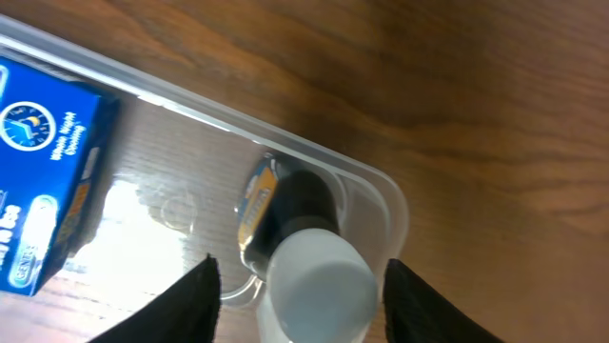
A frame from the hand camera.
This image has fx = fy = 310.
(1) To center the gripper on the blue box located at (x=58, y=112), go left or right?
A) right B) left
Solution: B)
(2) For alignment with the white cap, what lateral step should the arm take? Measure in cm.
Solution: right by 0.5 cm
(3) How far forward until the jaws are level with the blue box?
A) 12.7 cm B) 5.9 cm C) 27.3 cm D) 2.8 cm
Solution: B)
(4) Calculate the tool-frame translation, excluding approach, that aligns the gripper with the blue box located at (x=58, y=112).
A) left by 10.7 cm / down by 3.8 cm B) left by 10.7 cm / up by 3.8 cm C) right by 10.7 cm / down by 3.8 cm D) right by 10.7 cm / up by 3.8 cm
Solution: B)
